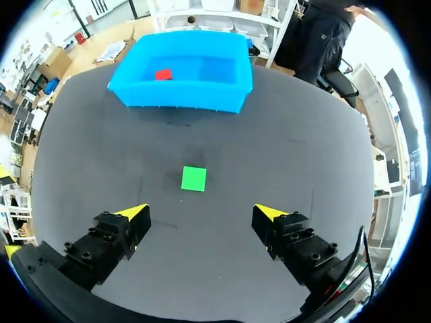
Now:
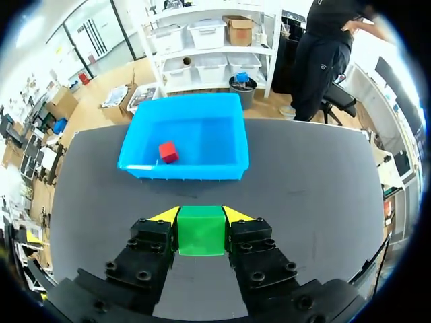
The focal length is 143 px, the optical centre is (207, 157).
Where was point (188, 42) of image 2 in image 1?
[195, 2]
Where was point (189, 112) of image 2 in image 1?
[191, 49]
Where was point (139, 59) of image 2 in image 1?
[140, 18]
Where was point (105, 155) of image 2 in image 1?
[96, 90]
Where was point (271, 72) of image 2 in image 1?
[277, 44]
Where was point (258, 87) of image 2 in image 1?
[261, 55]
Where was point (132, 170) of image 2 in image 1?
[122, 92]
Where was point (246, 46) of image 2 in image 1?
[256, 15]
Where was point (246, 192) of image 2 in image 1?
[243, 126]
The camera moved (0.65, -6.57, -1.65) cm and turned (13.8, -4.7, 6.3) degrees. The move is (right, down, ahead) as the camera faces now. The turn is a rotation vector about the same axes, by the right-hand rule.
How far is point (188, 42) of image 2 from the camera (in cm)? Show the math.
In image 1: (195, 2)
Lens distortion: too large to triangulate
Estimated depth ≈ 94.5 cm
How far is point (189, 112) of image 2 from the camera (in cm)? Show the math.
In image 1: (191, 49)
Lens distortion: too large to triangulate
Estimated depth ≈ 31.5 cm
